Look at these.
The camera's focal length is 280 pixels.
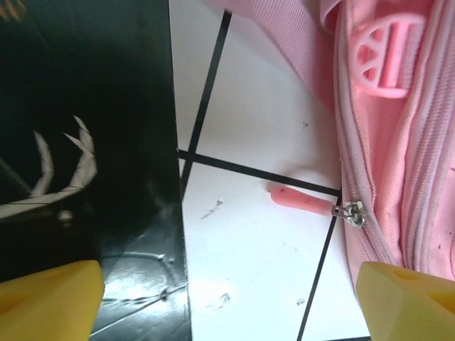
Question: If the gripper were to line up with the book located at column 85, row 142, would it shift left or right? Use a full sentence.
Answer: With the gripper as reference, the book located at column 85, row 142 sits to the left.

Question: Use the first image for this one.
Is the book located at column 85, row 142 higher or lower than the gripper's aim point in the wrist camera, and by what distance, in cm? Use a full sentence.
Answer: In the wrist view, the vertical jog that puts the tool tip in line with the book located at column 85, row 142 is 3.5 cm up.

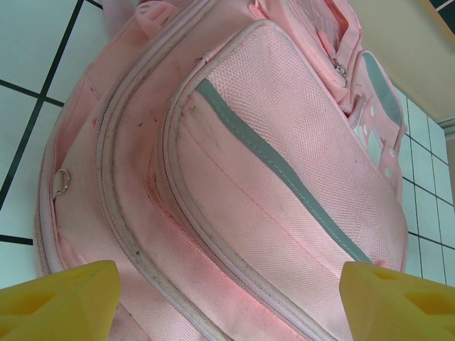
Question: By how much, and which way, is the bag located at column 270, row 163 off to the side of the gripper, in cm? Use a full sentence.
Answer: The lateral shift required before the jaws line up with the bag located at column 270, row 163 is 2.2 cm right.

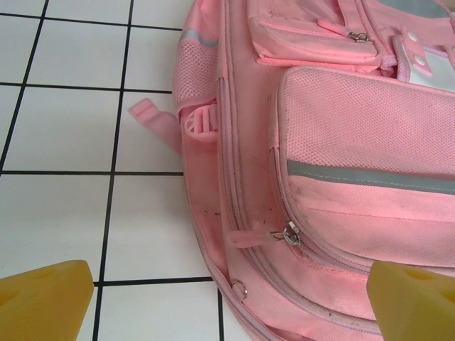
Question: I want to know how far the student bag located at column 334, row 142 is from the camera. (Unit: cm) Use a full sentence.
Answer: Measured from the camera, the student bag located at column 334, row 142 is 18.8 cm away.

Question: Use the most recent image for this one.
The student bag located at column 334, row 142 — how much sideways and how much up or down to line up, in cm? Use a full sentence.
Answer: The lateral and vertical move bringing the gripper in line with the student bag located at column 334, row 142 is 7.0 cm right and 0.7 cm up.

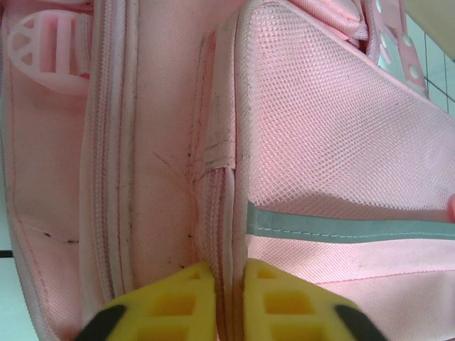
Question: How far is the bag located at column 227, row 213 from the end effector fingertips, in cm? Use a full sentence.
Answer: Measured from the fingertips, the bag located at column 227, row 213 is 2.4 cm away.

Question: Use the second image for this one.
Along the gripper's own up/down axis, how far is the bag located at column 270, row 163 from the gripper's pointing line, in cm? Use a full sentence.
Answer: Looking through the wrist camera, the vertical separation between the gripper's forward line and the bag located at column 270, row 163 is 0.9 cm up.

